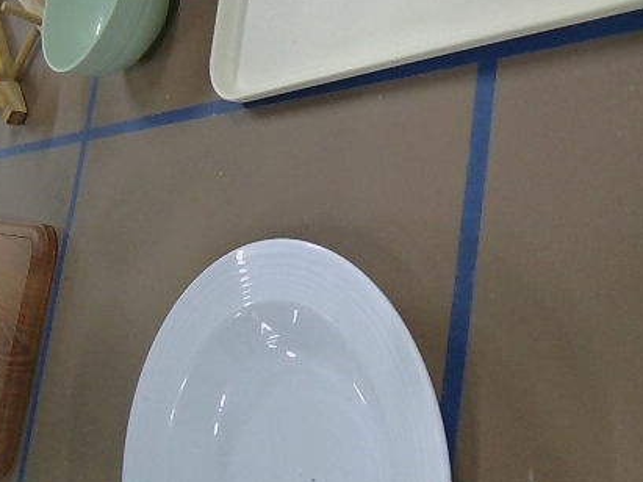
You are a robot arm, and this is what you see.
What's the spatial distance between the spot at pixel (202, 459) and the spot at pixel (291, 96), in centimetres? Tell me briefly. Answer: Close to 21.0 cm.
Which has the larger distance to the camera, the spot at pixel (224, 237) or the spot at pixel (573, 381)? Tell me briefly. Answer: I'd go with the spot at pixel (224, 237).
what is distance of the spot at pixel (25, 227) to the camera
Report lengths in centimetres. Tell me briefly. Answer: Roughly 63.8 cm.
